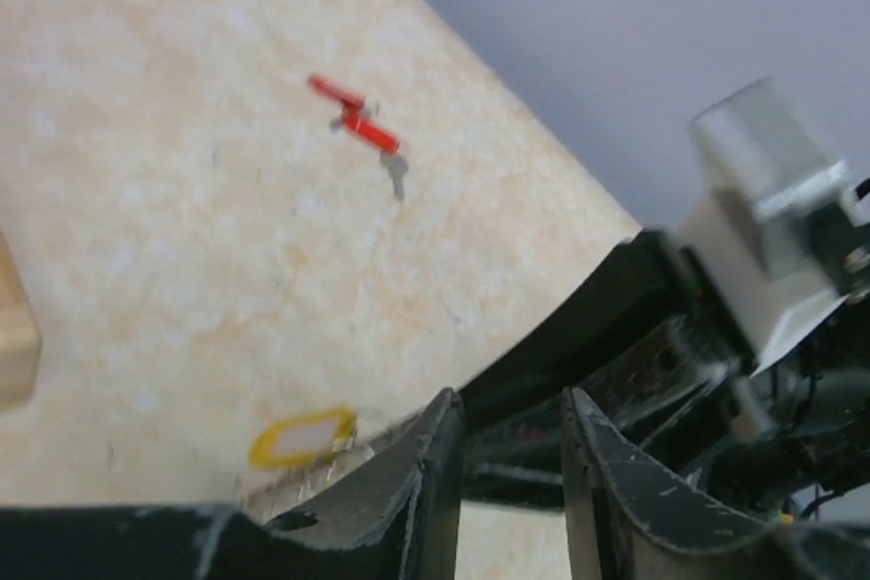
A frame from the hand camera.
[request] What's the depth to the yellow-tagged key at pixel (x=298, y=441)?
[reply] About 0.319 metres
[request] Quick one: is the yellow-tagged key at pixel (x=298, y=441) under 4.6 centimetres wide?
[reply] Yes
